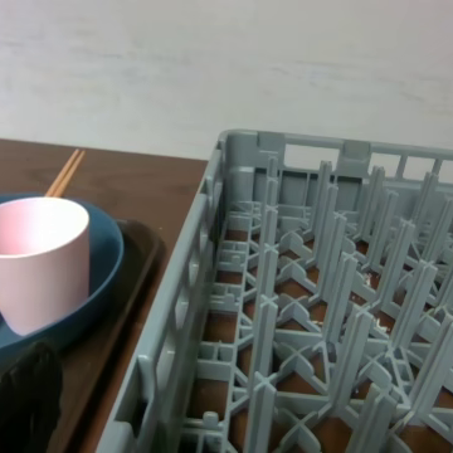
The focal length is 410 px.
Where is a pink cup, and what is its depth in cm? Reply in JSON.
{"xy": [27, 240], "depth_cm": 30.6}
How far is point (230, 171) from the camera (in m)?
0.46
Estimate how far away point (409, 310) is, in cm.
29.1
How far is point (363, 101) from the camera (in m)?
0.56
